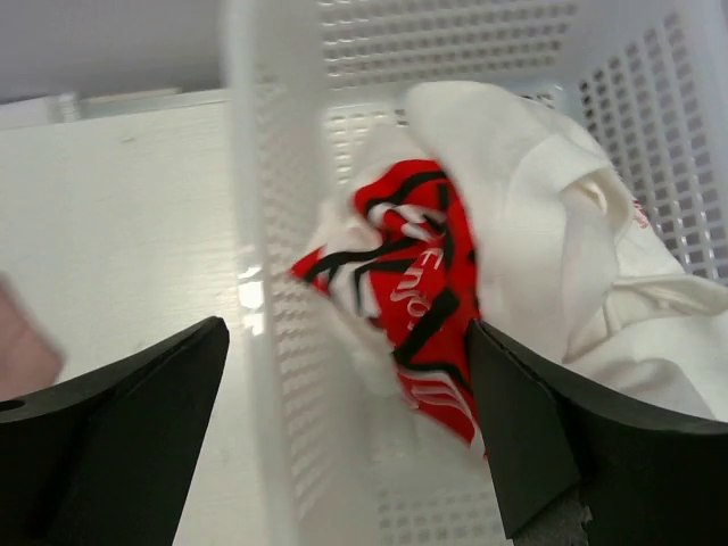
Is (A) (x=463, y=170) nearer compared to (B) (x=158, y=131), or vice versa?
(A) (x=463, y=170)

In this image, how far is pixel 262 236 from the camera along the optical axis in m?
0.23

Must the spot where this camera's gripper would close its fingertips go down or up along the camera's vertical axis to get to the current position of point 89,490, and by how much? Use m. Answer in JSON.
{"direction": "down", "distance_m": 0.020}

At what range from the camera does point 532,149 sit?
186 mm

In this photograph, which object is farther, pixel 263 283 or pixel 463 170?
pixel 263 283

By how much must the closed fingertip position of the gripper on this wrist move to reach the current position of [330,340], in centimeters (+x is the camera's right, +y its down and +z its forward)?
(-1.7, 2.4, 15.1)

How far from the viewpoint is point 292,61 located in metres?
0.27

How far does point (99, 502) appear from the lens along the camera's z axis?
7.9 cm

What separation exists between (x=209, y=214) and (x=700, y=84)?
1.024 ft

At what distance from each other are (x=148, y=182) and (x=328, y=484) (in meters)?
0.25

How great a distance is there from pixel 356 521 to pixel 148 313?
8.37 inches

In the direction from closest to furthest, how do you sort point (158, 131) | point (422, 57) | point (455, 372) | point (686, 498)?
1. point (686, 498)
2. point (455, 372)
3. point (422, 57)
4. point (158, 131)

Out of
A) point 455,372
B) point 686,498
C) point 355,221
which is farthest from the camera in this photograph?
point 355,221

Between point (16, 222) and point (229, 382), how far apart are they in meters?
0.21

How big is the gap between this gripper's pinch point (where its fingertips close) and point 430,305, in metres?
0.05

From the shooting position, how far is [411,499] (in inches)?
12.29

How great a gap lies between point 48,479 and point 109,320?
0.30 metres

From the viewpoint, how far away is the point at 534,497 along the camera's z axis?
0.301 feet

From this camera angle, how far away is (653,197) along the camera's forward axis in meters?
0.26

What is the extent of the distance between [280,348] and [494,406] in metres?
0.14

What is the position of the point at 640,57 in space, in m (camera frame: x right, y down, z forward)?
(0.163, -0.131, 0.259)

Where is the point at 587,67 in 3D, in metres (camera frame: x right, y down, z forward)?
(0.155, -0.147, 0.305)

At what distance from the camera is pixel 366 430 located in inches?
12.41

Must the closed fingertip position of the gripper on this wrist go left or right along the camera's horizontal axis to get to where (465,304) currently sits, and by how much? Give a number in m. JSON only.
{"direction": "right", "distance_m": 0.048}

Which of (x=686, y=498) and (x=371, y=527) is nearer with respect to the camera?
(x=686, y=498)

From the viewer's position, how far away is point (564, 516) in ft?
0.26

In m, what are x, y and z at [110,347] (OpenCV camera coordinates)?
(-0.187, 0.050, 0.326)
